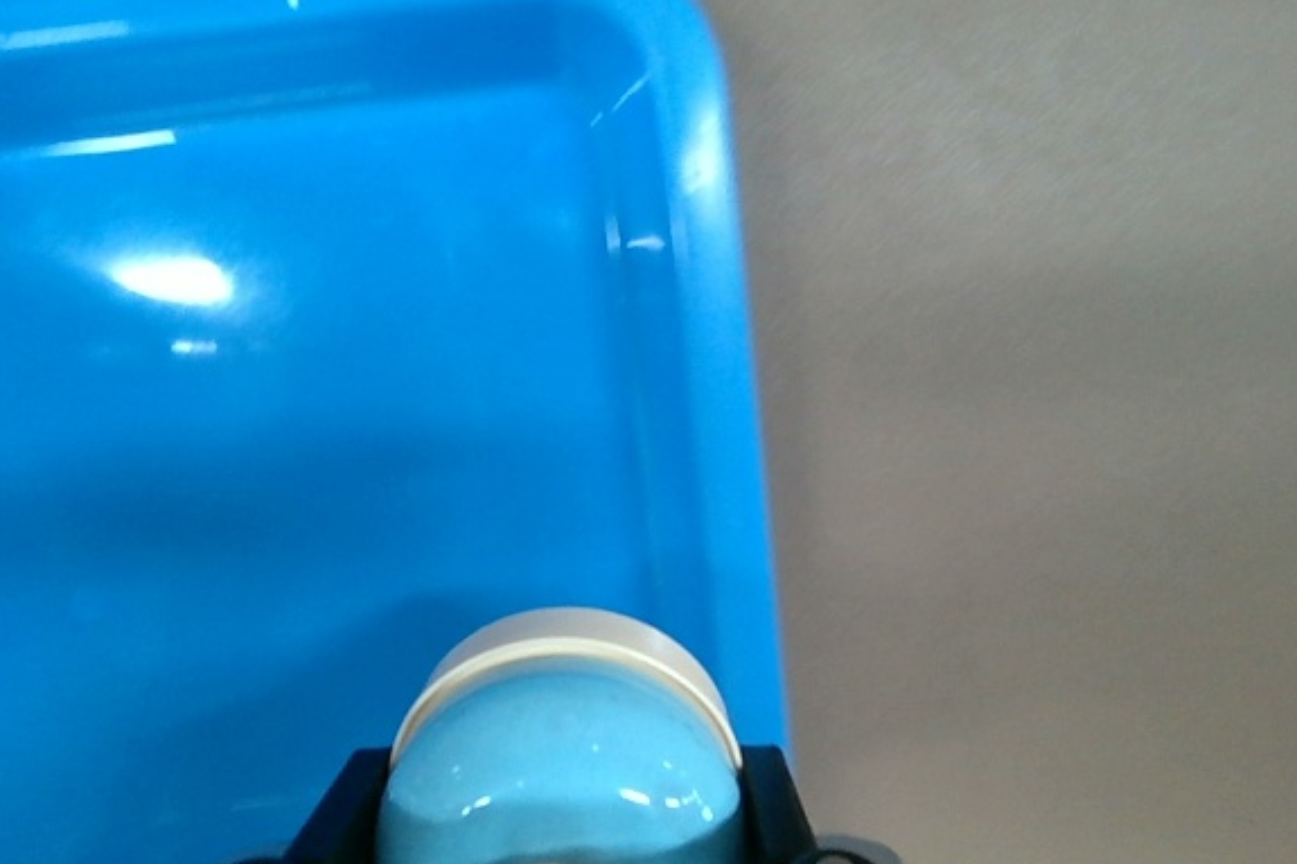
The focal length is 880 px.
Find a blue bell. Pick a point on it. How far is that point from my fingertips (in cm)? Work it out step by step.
Where the fingertips would meet: pixel (565, 783), depth ≈ 16.4 cm
Blue bell: pixel (560, 813), depth ≈ 11.9 cm
Ahead = object depth − fingertip depth = 11.9 − 16.4 = -4.5 cm
Right of the fingertips ≈ 0.2 cm
Down from the fingertips ≈ -1.2 cm
Total distance = √(ahead² + right² + down²) = √((-4.5)² + 0.2² + (-1.2)²) = 4.7 cm
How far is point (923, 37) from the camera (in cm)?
20.2
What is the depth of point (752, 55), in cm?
20.2
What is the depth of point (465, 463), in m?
0.21
